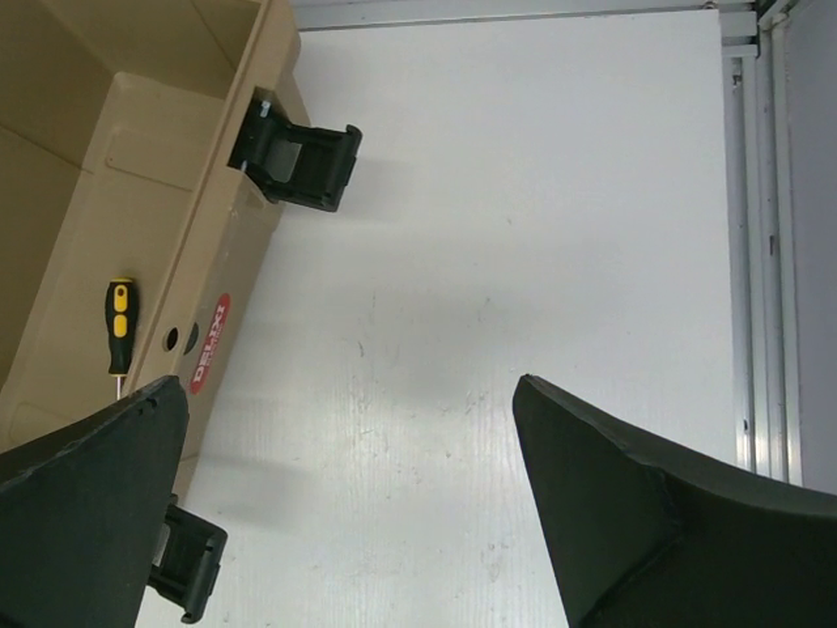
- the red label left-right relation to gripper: left
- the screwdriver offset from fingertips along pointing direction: 23.4 cm
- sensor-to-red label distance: 43.0 cm
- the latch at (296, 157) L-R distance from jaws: left by 3.7 cm
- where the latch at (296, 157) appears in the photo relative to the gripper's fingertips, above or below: above
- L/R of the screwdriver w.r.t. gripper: left
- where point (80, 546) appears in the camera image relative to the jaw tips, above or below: below
